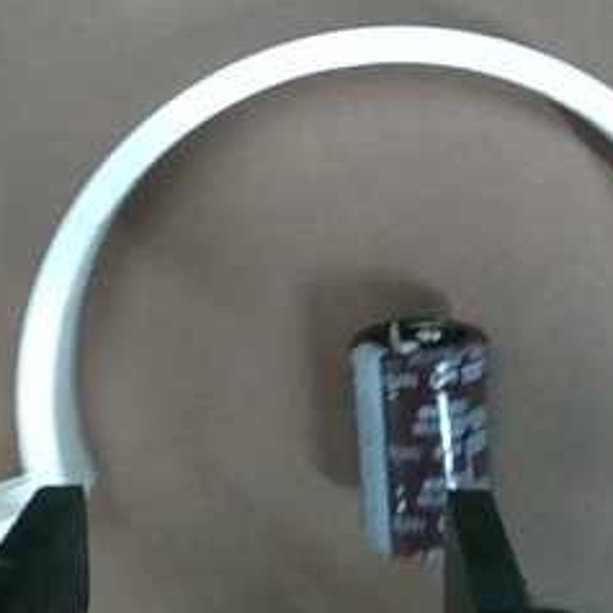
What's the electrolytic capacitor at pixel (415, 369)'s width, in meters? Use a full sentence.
The electrolytic capacitor at pixel (415, 369) is roughly 0.03 m across.
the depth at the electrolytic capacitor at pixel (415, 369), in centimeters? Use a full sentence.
The depth of the electrolytic capacitor at pixel (415, 369) is 21 cm.
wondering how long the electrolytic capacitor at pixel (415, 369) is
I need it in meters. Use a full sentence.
Judging from the image, the electrolytic capacitor at pixel (415, 369) is about 0.05 m long.
